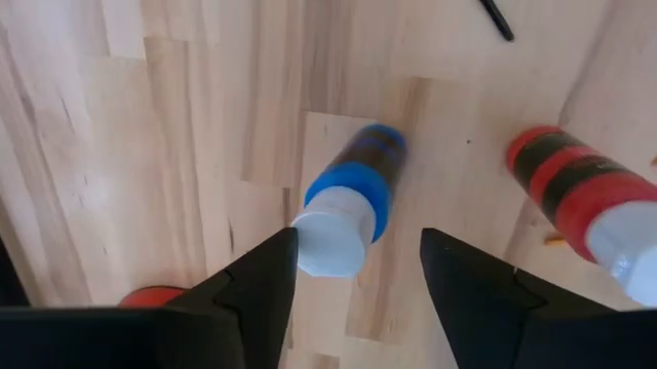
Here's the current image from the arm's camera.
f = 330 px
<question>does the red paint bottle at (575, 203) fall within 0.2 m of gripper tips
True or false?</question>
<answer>True</answer>
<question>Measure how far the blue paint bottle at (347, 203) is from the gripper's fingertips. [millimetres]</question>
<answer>It measures 15 mm.</answer>
